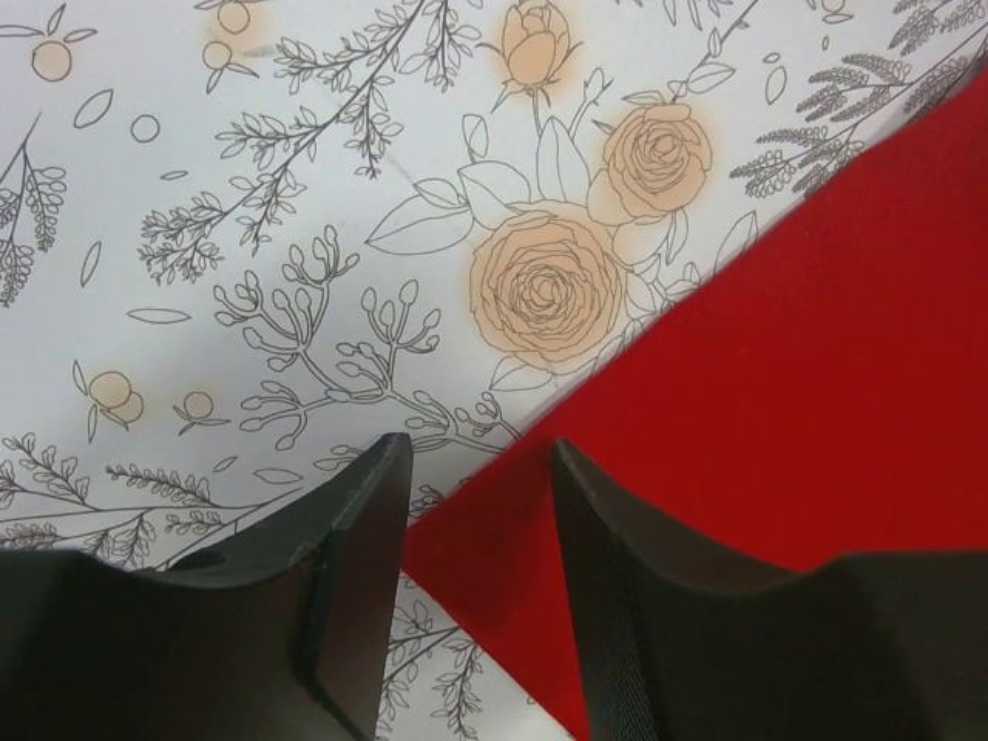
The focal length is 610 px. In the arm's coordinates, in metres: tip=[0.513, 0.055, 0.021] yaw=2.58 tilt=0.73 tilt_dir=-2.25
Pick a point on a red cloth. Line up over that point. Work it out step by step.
Red cloth: pixel (800, 412)
Going straight down, the gripper lands at: (474, 444)
Error right in the picture ~ 0.086 m
Error up in the picture ~ 0.007 m
Picture right, in the arm's axes = (cos(yaw), sin(yaw)) = (cos(2.58), sin(2.58)) = (-0.846, 0.533)
Picture up, in the arm's axes = (-sin(yaw), cos(yaw)) = (-0.533, -0.846)
Move = error right * picture right + error up * picture up = 0.086 * (-0.846, 0.533) + 0.007 * (-0.533, -0.846) = (-0.076, 0.040) m
Goal = tip + move = (0.513, 0.055) + (-0.076, 0.040) = (0.437, 0.095) m
Distance to move = sqrt((-0.076)**2 + 0.040**2) = 0.086 m
Lined up already (within 0.02 m)? 0.086 >= 0.02, so no
